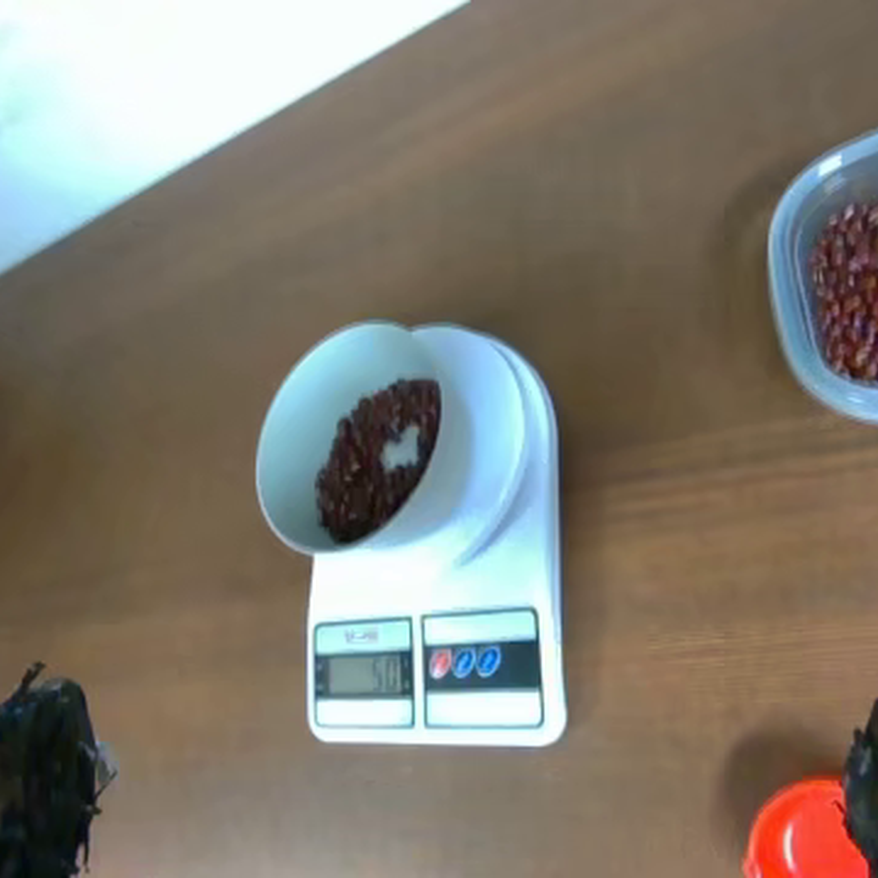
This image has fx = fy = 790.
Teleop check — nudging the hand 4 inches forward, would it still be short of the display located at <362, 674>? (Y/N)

Y

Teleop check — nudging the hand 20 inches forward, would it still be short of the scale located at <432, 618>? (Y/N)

N

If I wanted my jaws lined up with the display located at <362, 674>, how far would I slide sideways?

It's 7 centimetres left.

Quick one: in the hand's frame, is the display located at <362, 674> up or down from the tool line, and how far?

It's 22 centimetres down in the gripper's frame.

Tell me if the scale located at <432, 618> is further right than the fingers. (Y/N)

N

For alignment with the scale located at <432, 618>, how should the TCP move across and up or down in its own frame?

It's 3 centimetres left and 18 centimetres down.

